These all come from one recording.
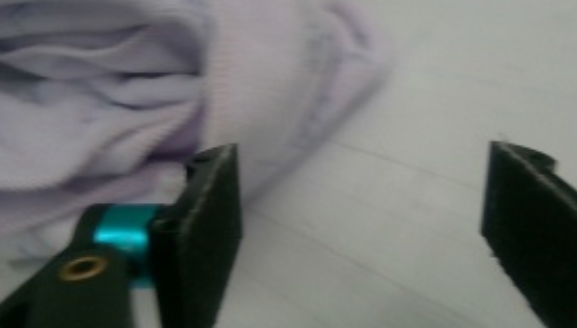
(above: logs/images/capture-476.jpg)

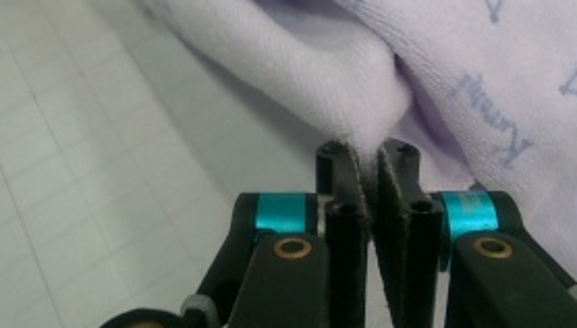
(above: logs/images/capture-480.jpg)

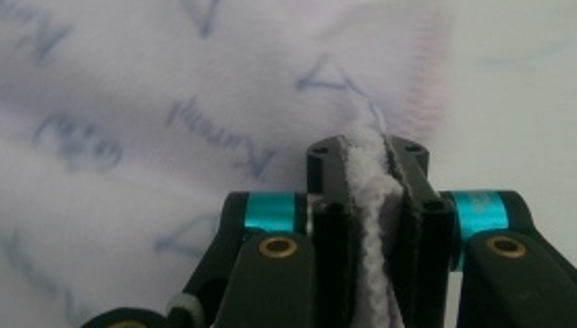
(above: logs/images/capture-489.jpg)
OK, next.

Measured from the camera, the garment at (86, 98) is 13 centimeters away.
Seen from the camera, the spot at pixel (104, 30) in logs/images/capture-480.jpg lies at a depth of 24 centimeters.
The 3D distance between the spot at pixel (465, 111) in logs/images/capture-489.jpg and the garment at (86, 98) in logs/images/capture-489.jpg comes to 12 centimeters.
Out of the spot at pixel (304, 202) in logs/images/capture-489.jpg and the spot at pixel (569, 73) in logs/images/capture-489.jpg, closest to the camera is the spot at pixel (304, 202) in logs/images/capture-489.jpg.
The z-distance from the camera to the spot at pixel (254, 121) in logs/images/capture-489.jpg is 13 centimeters.
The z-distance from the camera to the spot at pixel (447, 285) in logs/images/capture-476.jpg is 14 centimeters.
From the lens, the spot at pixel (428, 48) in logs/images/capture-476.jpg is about 23 centimeters away.
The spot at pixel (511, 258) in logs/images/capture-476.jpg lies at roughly 9 centimeters from the camera.
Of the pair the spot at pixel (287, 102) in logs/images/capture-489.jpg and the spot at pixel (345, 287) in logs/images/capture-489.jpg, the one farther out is the spot at pixel (287, 102) in logs/images/capture-489.jpg.
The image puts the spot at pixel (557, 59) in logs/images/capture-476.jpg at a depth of 19 centimeters.
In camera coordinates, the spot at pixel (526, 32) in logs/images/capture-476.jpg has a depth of 21 centimeters.
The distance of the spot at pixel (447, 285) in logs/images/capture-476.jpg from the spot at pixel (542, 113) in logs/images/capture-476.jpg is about 9 centimeters.
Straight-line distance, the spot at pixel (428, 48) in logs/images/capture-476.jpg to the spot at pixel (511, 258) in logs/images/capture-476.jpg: 17 centimeters.
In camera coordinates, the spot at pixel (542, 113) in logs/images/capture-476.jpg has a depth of 18 centimeters.
